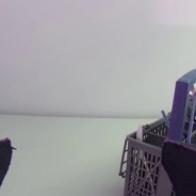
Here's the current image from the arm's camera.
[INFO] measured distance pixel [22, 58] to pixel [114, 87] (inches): 12.6
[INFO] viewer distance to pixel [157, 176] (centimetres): 31.0
